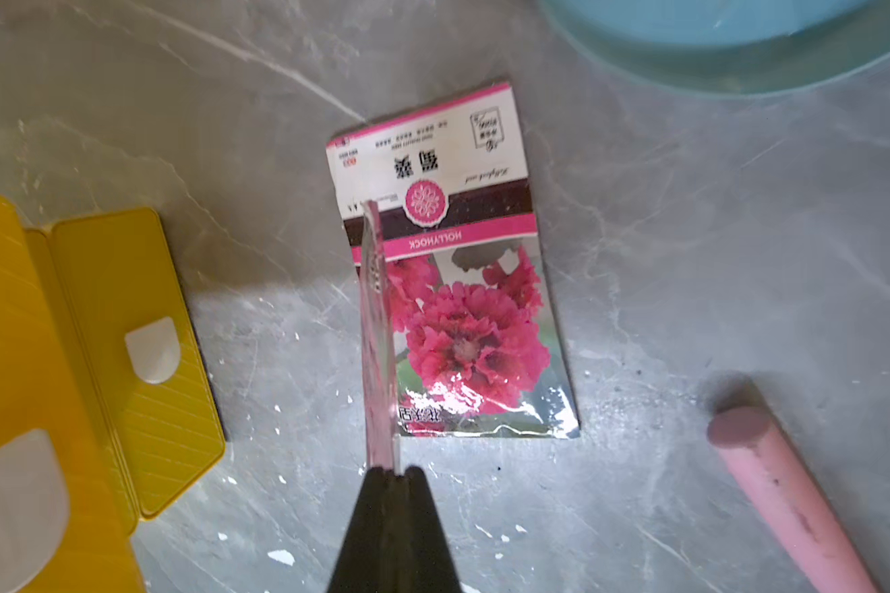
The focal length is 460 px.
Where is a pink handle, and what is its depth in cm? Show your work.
Pixel: (779, 486)
Edge pixels: (781, 543), (830, 510)
Apparent size = sqrt((830 - 781)**2 + (543 - 510)**2) = 59 px
True size ~ 2.3 cm
Distance = focal length * true size / apparent size = 460 * 2.3 / 59 = 17.9 cm
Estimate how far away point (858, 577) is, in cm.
18.4
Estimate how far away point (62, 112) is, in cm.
37.1
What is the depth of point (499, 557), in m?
0.276
